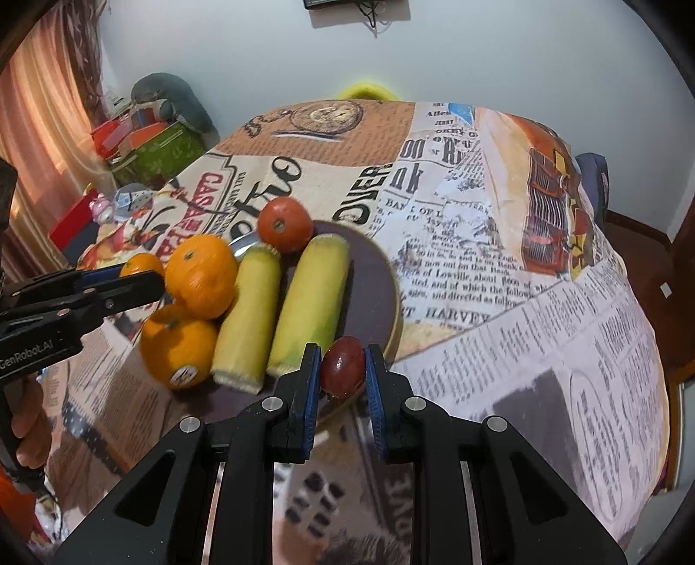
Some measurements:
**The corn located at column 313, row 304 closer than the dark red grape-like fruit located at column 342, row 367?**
No

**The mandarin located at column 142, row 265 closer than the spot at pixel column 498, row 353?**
Yes

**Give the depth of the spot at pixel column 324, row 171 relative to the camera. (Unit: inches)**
Looks like 13.7in.

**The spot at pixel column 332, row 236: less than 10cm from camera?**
No

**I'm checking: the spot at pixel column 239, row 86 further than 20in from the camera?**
Yes

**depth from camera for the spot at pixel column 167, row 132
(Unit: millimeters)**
The spot at pixel column 167, row 132 sits about 1050mm away.

